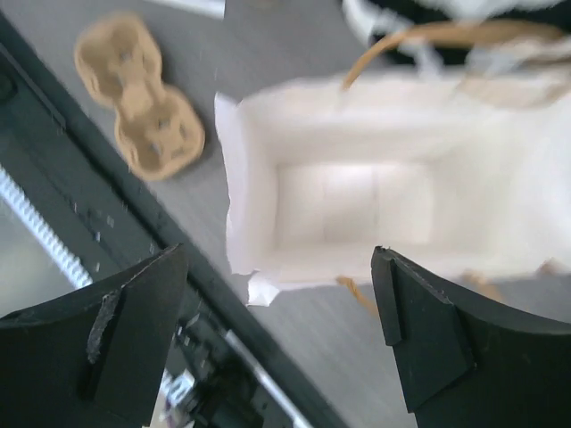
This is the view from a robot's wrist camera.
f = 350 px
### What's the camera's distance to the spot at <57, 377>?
Depth: 67 mm.

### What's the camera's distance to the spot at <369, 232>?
Depth: 471 mm.

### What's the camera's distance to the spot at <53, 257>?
Depth: 487 mm.

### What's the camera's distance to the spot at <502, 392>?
Depth: 65 mm.

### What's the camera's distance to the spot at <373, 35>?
Depth: 453 mm.

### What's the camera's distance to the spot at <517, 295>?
Depth: 463 mm.

